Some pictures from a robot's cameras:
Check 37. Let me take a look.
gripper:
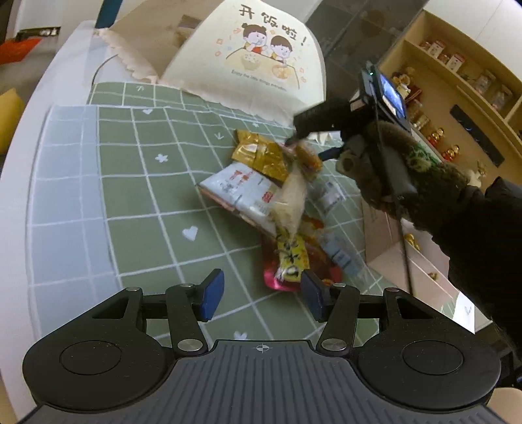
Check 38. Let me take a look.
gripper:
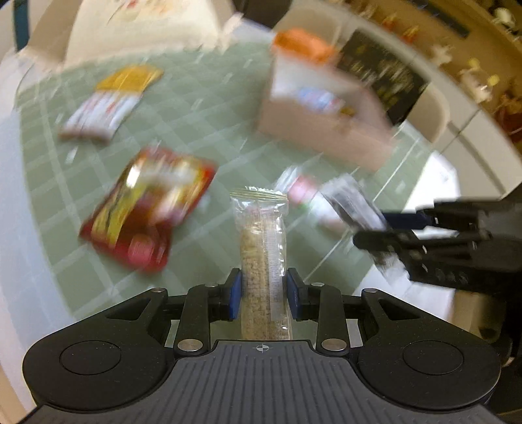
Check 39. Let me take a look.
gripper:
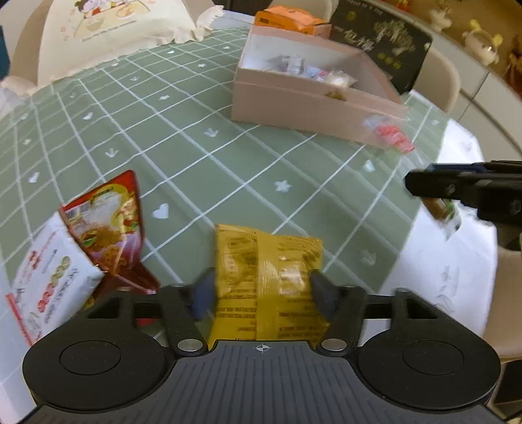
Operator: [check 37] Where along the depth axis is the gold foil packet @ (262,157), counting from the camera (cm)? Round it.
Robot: approx. 31 cm
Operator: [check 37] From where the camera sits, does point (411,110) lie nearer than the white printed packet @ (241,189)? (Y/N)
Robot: N
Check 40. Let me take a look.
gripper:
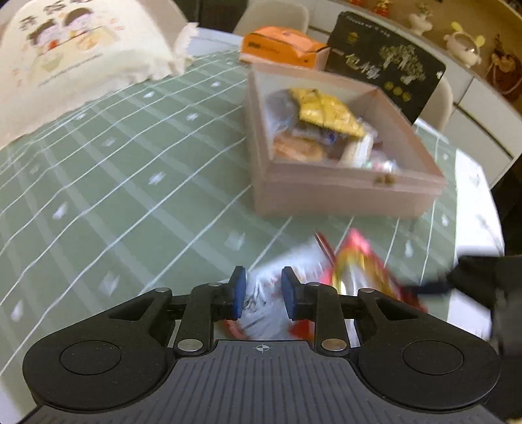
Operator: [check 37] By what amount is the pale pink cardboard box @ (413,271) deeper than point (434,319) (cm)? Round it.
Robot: approx. 23 cm
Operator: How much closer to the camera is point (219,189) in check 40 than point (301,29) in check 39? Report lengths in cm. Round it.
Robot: 16 cm
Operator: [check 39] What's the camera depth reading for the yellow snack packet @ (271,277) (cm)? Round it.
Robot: approx. 13 cm
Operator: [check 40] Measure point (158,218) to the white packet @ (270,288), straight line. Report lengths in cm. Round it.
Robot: approx. 11 cm
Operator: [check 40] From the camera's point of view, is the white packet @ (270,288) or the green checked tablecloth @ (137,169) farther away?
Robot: the green checked tablecloth
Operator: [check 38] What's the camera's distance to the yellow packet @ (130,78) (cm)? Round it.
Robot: approx. 29 cm
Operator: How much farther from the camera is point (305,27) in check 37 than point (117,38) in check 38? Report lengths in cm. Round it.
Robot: 12 cm
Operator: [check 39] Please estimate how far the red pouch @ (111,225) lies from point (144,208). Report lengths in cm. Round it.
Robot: approx. 4 cm
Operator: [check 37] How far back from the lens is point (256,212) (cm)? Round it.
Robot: approx. 23 cm
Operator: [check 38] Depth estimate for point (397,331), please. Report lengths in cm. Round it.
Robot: approx. 6 cm
